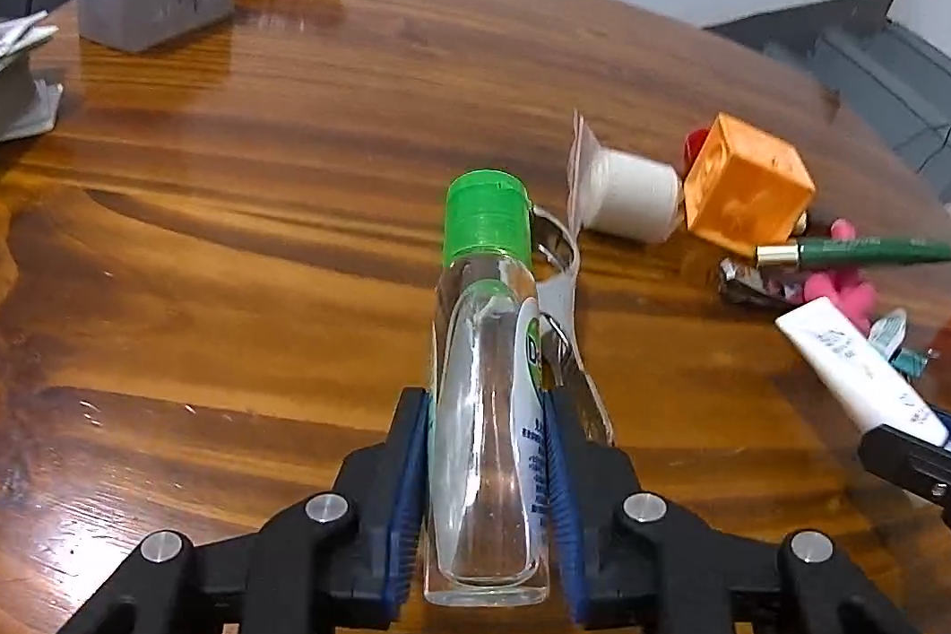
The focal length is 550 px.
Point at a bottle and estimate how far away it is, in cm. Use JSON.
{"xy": [486, 533], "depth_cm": 9.1}
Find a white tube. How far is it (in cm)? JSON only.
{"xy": [874, 395], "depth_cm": 16.7}
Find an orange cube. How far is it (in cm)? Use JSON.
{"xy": [749, 189], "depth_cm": 26.1}
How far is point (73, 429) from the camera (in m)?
0.12
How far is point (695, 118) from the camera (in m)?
0.42
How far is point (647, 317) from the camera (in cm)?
22.7
